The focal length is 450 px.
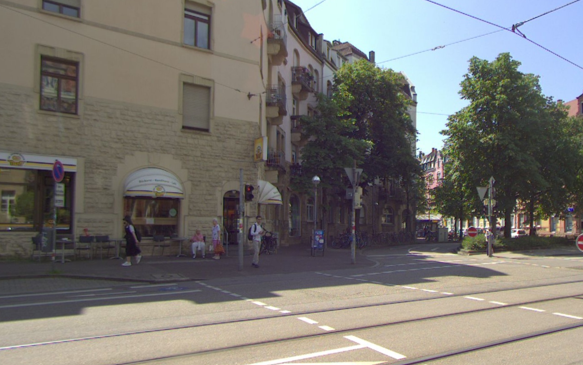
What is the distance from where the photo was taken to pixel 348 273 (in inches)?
537

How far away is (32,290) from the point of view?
36.0ft

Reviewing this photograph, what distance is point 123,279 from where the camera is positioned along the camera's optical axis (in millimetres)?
12740

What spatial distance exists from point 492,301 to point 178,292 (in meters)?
6.70

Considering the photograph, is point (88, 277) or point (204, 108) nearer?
point (88, 277)

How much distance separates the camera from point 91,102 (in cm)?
1805

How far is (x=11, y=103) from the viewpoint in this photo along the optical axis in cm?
1687

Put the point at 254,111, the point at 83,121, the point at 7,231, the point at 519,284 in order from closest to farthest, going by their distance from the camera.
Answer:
the point at 519,284, the point at 7,231, the point at 83,121, the point at 254,111

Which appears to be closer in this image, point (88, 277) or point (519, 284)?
point (519, 284)

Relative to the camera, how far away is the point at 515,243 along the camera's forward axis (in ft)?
91.8

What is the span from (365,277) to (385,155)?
79.1ft

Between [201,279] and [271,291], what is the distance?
3640mm

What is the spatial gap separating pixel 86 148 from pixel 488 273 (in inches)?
588

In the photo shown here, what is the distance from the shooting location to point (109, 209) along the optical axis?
18.1 m

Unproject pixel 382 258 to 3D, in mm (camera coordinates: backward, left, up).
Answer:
(-19535, -4089, -3252)

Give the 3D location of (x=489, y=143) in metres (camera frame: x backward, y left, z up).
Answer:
(-31.09, -14.30, 2.73)

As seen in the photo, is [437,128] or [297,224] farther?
[297,224]

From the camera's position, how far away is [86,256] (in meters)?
16.9

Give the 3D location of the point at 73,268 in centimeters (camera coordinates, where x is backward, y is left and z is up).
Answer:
(-1385, 637, -247)

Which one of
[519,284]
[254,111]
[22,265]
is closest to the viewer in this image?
[519,284]

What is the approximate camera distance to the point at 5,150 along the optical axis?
16610 mm

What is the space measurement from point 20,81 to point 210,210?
26.2ft

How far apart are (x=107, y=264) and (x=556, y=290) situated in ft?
42.4
